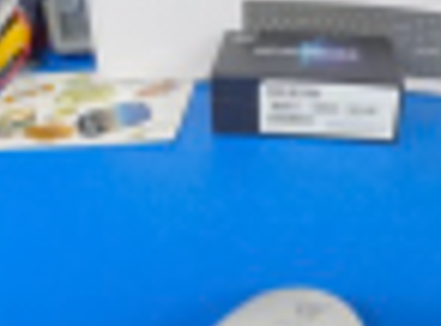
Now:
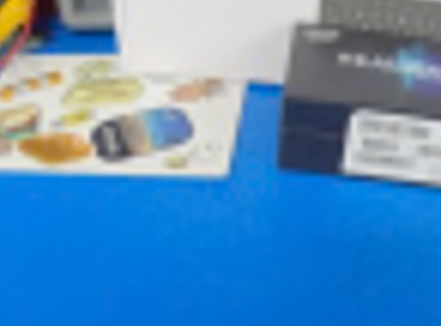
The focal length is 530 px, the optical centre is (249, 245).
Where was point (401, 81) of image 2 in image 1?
[300, 60]
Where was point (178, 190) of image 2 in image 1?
[138, 155]
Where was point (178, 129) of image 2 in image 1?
[140, 114]
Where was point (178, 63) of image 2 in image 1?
[141, 70]
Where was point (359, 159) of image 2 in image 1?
[272, 121]
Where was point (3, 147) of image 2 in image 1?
[9, 133]
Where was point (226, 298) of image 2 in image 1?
[167, 211]
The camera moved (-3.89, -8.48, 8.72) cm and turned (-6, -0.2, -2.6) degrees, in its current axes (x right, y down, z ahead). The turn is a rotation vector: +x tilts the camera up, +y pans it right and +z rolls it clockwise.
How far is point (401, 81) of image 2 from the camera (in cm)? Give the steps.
In image 1: (300, 60)
Lens distortion: too large to triangulate
Depth ≈ 28.1 cm
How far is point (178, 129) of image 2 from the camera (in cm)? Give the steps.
In image 1: (140, 114)
Lens distortion: too large to triangulate
Depth ≈ 33.2 cm
